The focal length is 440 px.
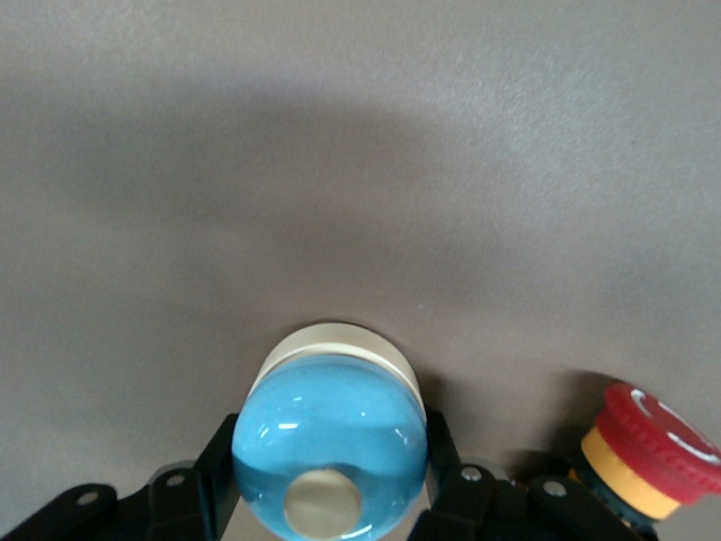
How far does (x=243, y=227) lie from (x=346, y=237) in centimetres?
3.2

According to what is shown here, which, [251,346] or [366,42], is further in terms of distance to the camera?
[251,346]

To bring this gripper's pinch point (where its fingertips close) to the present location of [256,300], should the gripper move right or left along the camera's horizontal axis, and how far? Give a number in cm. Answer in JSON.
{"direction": "left", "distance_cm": 2.4}

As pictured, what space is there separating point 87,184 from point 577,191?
0.15 m

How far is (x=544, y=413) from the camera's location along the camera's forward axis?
5.95 inches

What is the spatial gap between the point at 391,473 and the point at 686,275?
0.361ft

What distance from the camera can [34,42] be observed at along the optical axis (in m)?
0.12

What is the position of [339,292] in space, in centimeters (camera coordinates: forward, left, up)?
(14.1, 0.8, -0.7)

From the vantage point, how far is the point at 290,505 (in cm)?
11.1

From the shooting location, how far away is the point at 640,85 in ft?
0.40

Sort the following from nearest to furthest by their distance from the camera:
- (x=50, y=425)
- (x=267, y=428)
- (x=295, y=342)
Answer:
(x=267, y=428) < (x=295, y=342) < (x=50, y=425)

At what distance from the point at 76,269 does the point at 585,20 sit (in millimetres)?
170

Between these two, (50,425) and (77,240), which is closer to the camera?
(77,240)

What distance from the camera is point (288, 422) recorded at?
11.5 cm

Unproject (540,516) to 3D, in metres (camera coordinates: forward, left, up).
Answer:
(0.099, -0.041, -0.056)

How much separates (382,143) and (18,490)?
19.2 centimetres

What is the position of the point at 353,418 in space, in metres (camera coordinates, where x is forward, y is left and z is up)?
(0.115, 0.003, -0.039)

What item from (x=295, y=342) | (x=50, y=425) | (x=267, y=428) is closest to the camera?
(x=267, y=428)

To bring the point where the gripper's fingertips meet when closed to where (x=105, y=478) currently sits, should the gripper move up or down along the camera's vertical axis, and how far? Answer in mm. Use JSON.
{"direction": "down", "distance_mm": 20}

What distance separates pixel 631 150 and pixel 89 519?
0.553 ft

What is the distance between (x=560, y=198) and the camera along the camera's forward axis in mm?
130

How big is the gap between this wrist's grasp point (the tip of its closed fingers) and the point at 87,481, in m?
0.10

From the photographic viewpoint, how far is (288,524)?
4.58 inches

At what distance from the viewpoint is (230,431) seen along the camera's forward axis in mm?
139

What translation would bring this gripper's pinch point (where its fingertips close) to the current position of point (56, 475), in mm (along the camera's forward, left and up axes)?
(3, 108, -19)

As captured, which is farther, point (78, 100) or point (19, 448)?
point (19, 448)

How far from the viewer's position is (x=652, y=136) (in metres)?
0.12
